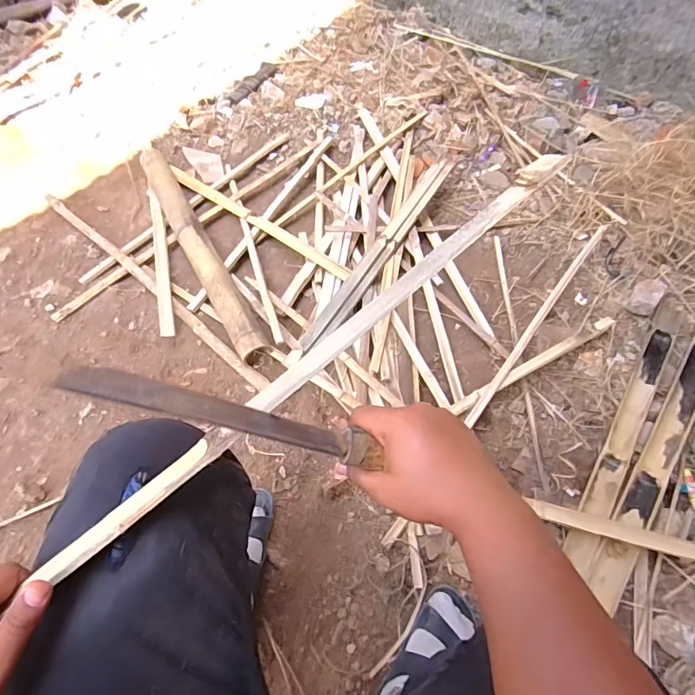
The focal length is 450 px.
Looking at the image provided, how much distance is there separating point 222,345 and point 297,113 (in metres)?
0.95

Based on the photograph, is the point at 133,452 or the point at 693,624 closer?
the point at 133,452

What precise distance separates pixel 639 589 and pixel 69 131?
1.93 meters

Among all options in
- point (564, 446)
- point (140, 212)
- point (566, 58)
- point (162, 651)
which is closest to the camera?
point (162, 651)

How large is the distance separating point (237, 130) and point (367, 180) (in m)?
0.50

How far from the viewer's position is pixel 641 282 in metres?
1.12

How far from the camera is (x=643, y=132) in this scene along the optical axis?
1482mm

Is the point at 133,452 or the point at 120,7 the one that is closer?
the point at 133,452

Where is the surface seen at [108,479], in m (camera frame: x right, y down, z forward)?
(-0.205, 0.113, 0.387)

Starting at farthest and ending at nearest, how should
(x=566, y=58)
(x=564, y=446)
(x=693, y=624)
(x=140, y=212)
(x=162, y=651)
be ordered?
(x=566, y=58)
(x=140, y=212)
(x=564, y=446)
(x=693, y=624)
(x=162, y=651)

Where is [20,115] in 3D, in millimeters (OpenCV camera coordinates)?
(-1087, -773, 1496)

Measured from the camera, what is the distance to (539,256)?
121.7cm

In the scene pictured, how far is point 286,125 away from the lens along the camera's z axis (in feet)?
4.86

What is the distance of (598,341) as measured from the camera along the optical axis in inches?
41.79

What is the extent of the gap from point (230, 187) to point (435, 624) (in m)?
1.17

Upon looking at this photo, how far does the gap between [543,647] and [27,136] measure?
187.9 centimetres

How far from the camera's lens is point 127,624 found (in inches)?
13.82

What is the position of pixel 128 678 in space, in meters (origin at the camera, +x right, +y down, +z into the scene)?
(-0.168, 0.254, 0.344)

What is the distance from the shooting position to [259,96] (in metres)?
1.53

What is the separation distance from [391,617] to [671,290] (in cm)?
104.6

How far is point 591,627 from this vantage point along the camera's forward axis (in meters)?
0.27

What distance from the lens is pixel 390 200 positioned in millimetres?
1251

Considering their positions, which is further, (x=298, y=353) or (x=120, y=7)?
(x=120, y=7)
